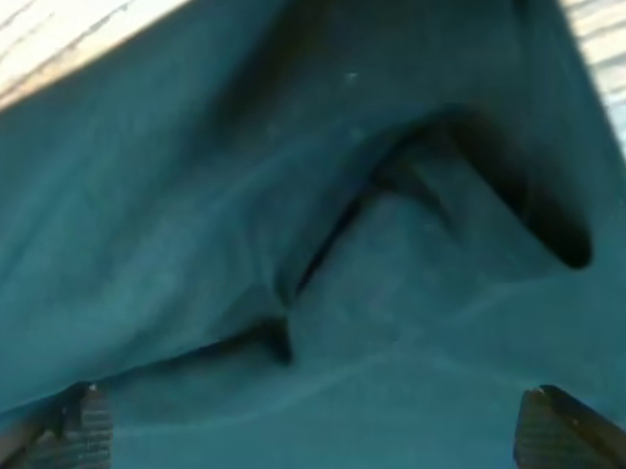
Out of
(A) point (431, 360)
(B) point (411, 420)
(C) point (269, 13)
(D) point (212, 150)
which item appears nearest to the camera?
(C) point (269, 13)

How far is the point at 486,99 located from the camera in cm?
16.8

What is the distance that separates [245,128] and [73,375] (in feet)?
0.46

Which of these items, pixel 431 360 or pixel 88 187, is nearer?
pixel 88 187

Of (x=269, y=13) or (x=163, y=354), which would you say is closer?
(x=269, y=13)

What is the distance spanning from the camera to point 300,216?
19.8 centimetres

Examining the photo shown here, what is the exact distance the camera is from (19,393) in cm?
26.2

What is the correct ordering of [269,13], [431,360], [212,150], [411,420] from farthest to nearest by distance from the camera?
[411,420] → [431,360] → [212,150] → [269,13]

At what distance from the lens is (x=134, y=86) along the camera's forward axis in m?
0.18

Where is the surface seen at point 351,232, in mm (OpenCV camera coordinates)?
(13, -1, 199)

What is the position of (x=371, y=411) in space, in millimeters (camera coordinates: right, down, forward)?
(24, 72, 247)

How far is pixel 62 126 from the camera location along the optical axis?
0.19m

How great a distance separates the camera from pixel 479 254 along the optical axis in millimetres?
196

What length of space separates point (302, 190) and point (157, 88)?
0.06 meters

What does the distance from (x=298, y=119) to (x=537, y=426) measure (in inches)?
4.54

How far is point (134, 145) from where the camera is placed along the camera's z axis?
188mm

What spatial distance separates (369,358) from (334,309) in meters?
0.03

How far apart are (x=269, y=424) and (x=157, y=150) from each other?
0.435ft

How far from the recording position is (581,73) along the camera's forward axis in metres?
0.16

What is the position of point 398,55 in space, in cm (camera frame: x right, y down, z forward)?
(2.4, -5.1, 16.4)

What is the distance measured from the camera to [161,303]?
0.726 feet

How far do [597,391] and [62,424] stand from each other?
0.21 meters
